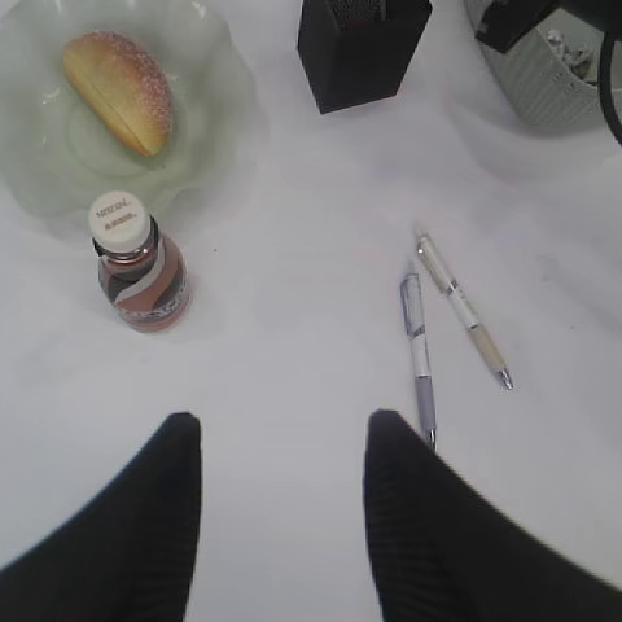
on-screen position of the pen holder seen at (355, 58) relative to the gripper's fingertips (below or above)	above
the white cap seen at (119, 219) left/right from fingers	left by 8.6 cm
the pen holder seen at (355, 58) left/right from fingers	right by 5.9 cm
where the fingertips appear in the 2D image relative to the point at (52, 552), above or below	above
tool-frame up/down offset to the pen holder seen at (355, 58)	up by 6.2 cm
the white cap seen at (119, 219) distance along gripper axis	23.3 cm
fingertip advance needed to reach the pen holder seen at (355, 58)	42.1 cm
